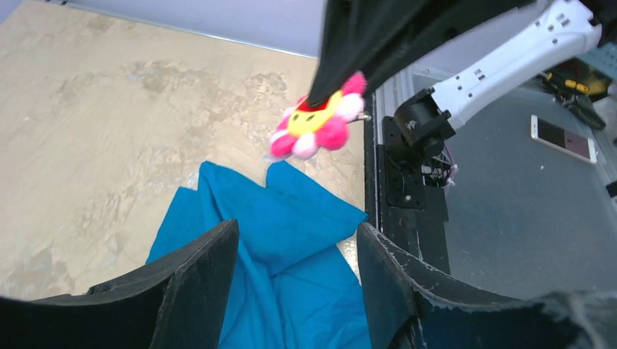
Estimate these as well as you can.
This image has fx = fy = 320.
What distance is the garment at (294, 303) from the robot's fingertips?
Answer: 0.322 metres
